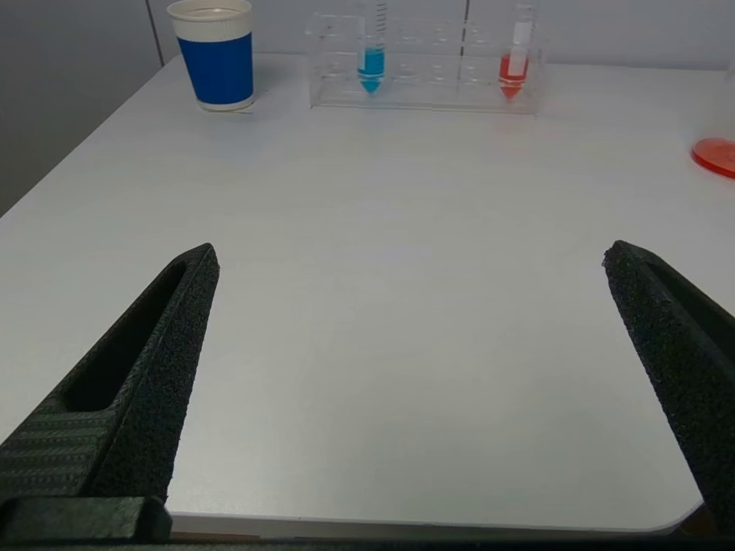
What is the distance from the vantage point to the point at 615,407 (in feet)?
0.817

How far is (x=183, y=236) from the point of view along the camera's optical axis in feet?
1.156

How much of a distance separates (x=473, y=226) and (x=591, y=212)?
0.098 meters

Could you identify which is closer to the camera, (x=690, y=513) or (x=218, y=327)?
(x=690, y=513)

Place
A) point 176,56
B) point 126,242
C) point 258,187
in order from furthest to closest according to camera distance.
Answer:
point 176,56, point 258,187, point 126,242

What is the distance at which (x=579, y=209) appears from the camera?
1.258 ft

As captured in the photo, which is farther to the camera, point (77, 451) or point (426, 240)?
point (426, 240)

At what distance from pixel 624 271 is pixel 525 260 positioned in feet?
0.746

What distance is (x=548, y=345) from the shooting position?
0.279 meters

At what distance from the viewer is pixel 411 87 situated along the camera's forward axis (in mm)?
513

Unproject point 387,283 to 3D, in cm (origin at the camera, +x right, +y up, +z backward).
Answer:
(1.3, -0.5, -31.7)

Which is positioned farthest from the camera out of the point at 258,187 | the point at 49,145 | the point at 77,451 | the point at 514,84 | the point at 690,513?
the point at 49,145

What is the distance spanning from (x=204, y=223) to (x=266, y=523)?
0.224 m

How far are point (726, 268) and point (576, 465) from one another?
205 mm

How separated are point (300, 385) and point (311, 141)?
0.906ft

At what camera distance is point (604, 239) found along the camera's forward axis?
0.354 meters

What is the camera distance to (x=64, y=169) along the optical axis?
0.423 meters

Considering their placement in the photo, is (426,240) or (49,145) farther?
(49,145)

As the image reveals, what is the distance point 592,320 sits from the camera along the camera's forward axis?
0.294 metres

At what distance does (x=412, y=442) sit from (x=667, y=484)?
0.116 meters

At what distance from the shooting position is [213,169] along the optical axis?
0.423 metres

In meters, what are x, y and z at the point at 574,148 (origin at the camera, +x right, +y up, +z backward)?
(0.196, 0.121, -0.461)

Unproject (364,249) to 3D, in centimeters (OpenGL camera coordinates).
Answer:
(-0.2, 1.8, -34.3)
